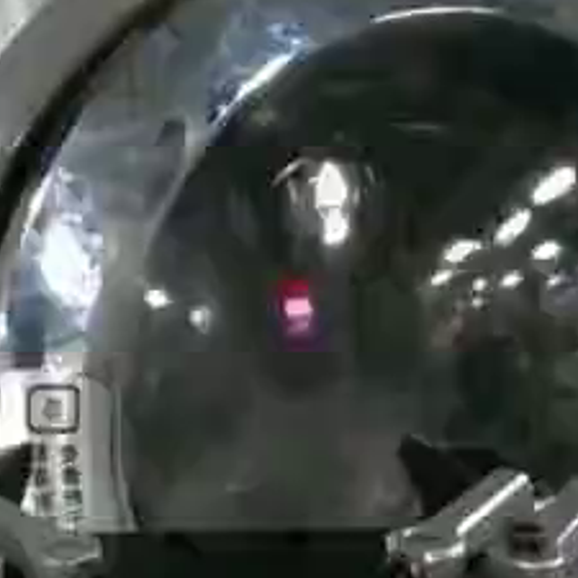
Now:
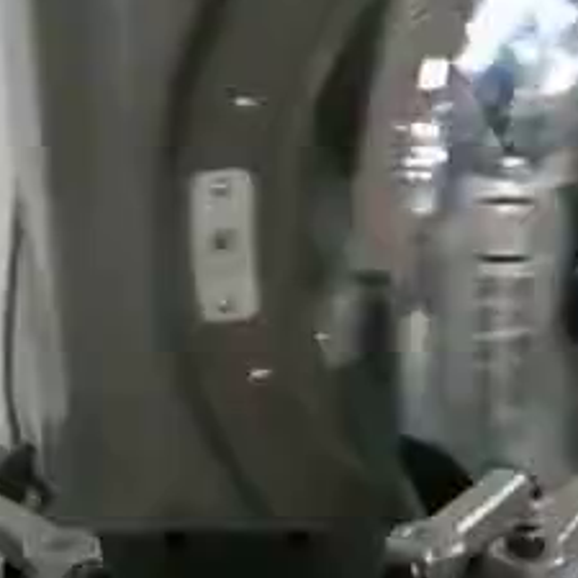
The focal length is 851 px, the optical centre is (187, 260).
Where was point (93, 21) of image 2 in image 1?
out of view
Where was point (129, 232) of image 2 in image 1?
out of view
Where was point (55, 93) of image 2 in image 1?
out of view
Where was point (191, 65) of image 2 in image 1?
out of view
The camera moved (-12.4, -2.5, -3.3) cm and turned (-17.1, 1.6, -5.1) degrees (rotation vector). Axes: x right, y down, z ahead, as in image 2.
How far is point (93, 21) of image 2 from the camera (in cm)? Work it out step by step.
In image 1: out of view, so can't triangulate
Depth by eye: about 47.0 cm
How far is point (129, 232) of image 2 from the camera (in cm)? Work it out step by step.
In image 1: out of view, so can't triangulate
Depth by eye: about 48.9 cm
